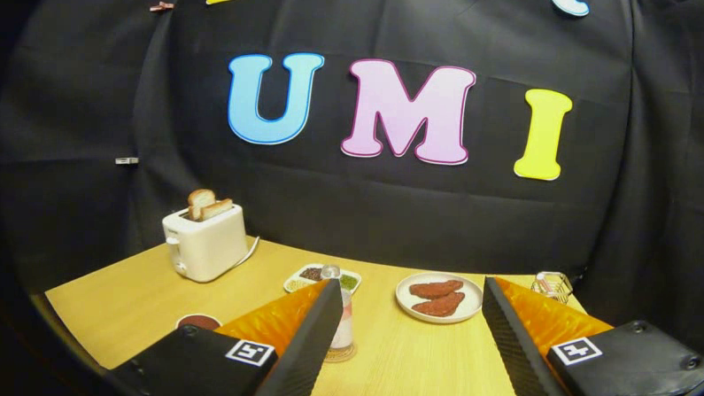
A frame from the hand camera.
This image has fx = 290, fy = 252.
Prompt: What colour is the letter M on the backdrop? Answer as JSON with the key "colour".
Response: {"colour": "pink"}

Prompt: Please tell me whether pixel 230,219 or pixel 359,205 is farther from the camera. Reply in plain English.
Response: The more distant is pixel 359,205.

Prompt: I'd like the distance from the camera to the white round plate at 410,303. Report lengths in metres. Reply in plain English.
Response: It's 0.583 metres away.

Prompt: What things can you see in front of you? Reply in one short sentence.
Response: I can see a toaster with bread in it, a plate of reddish-brown food, a small tray, a bottle and some big letters on a dark cloth.

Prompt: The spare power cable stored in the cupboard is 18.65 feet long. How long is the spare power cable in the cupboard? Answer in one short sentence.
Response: The spare power cable is 18.65 feet long.

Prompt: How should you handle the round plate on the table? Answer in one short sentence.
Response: Grip it gently by the rim and keep it level so the food doesn't slide off.

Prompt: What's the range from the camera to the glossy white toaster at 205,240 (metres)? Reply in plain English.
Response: I'd estimate 0.591 metres.

